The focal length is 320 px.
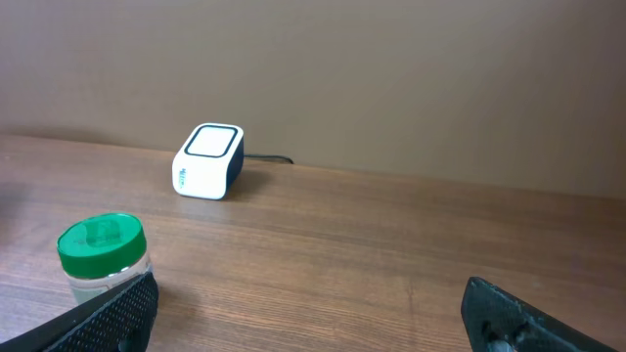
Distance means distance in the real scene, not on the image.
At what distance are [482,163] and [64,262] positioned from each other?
24.89 inches

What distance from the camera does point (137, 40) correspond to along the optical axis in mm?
591

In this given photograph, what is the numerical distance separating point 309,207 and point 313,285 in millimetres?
166

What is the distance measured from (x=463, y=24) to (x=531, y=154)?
269 millimetres

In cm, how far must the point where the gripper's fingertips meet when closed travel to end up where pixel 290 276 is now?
27.9

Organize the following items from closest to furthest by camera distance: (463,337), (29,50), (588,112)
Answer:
(463,337) < (588,112) < (29,50)

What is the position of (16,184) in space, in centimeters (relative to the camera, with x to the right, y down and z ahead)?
(-48.5, 1.6, 51.8)

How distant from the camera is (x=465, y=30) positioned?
0.505m

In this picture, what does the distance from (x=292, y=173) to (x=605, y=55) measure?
1.775ft

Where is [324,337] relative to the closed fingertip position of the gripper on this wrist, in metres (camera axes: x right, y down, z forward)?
(0.013, 0.115, 0.196)

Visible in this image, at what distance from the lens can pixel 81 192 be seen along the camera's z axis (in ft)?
1.658

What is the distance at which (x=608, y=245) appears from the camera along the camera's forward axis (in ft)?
1.473

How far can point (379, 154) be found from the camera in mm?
618

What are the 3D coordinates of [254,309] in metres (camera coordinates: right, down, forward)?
(-0.055, 0.134, 0.315)

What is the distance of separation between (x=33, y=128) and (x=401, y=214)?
32.19 inches

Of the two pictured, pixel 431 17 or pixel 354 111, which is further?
pixel 354 111

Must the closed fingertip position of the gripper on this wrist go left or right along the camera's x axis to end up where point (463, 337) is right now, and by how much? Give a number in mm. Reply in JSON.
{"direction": "right", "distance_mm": 146}

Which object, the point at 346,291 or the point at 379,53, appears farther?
the point at 379,53

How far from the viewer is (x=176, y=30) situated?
0.573 metres

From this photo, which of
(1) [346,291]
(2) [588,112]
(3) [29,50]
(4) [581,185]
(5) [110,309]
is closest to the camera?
(5) [110,309]

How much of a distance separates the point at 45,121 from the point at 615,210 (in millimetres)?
1146

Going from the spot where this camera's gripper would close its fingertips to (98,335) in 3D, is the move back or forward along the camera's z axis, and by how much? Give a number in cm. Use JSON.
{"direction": "back", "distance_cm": 2.5}

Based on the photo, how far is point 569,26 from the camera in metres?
0.483

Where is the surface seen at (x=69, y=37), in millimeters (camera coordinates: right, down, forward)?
(-465, -265, 608)

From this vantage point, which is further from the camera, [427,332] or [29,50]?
[29,50]

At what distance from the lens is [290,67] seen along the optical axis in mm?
571

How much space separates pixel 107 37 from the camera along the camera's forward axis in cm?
59.7
